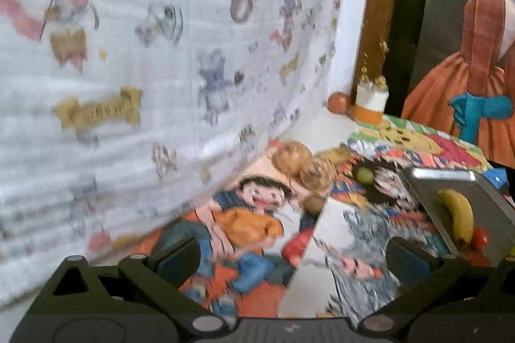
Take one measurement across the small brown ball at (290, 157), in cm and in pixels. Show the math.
Real size ≈ 5.4 cm
Opposite edges: (279, 171), (302, 144)
Apparent size = √((302 - 279)² + (171 - 144)²) = 35 px
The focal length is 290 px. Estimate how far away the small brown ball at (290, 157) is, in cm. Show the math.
Depth = focal length × real size / apparent size = 290 × 5.4 / 35 = 44.7 cm
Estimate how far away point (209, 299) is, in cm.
23.0
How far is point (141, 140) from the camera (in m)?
0.201
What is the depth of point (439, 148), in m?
0.670
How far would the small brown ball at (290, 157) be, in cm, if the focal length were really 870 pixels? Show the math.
Depth = focal length × real size / apparent size = 870 × 5.4 / 35 = 134.2 cm
